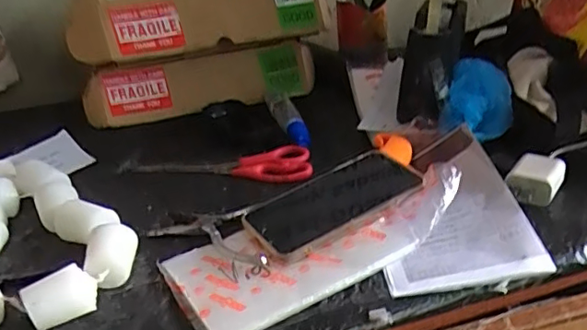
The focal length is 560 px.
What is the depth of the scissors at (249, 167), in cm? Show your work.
Edges: (124, 171), (309, 151)
Actual span across the view ≈ 20.6 cm
Span in pixels = √((309 − 124)² + (171 − 151)²) = 186 px
Depth = focal length × actual span ÷ span in pixels = 560 × 20.6 ÷ 186 = 62.0 cm
